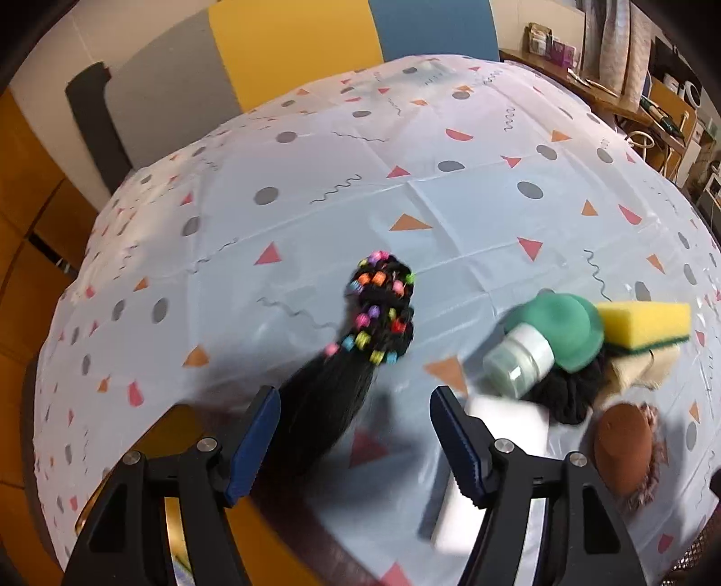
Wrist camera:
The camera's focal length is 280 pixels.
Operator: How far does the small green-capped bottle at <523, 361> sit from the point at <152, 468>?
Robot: Roughly 17.9 centimeters.
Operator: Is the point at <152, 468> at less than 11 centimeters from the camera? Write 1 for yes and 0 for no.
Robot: 1
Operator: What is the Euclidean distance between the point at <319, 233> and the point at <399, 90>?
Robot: Roughly 37.2 centimeters.
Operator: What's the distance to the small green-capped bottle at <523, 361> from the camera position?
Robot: Roughly 13.5 centimeters.
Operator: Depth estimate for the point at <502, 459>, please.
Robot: Roughly 6.6 centimeters.
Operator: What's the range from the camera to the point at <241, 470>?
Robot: Roughly 7.0 centimeters.
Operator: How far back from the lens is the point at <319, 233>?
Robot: Roughly 24.4 centimeters.
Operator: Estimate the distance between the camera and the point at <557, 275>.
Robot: Roughly 18.7 centimeters.
